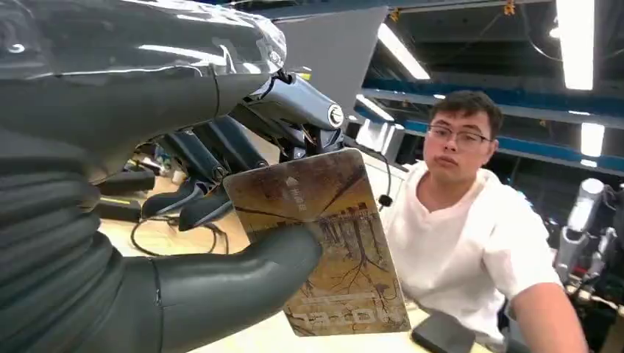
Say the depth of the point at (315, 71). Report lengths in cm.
65.8 cm
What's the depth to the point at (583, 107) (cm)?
343.7 cm
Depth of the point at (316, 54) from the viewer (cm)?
67.0 cm
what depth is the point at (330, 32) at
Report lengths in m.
0.653 m
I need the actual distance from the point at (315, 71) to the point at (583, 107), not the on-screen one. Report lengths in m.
4.087 m
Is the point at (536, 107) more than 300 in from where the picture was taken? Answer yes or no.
no
